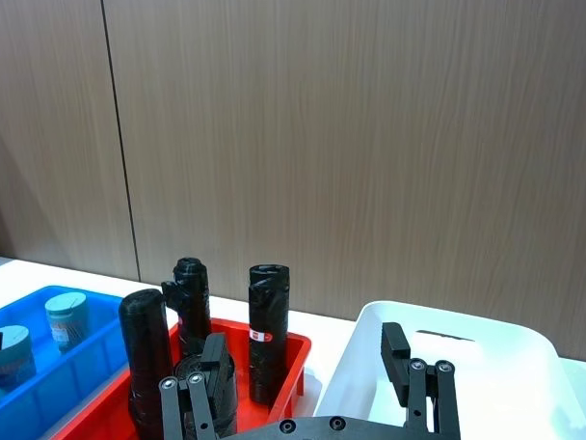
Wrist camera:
**Question:** Where in the image do you see the white box, and how far from the camera (in cm)?
**Answer:** (471, 347), 43.3cm

